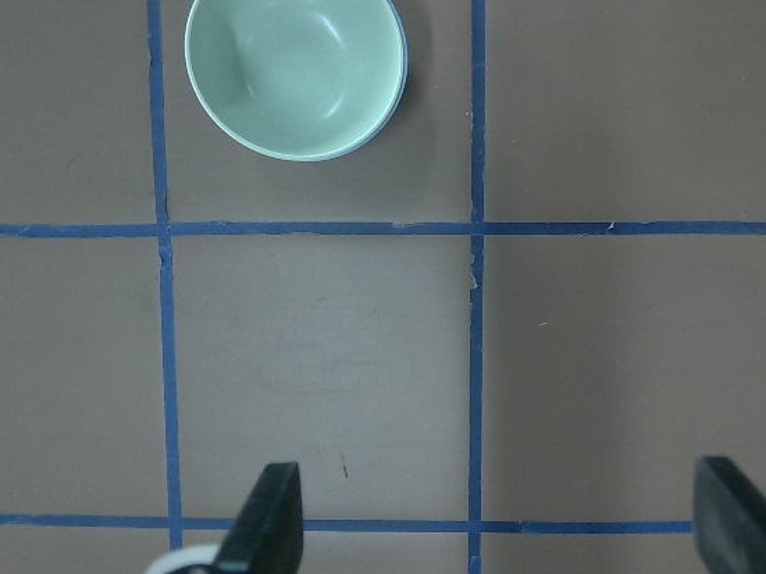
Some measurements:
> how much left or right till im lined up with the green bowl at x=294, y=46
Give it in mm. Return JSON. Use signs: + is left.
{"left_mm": 122}
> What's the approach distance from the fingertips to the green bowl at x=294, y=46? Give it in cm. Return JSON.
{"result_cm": 32.3}
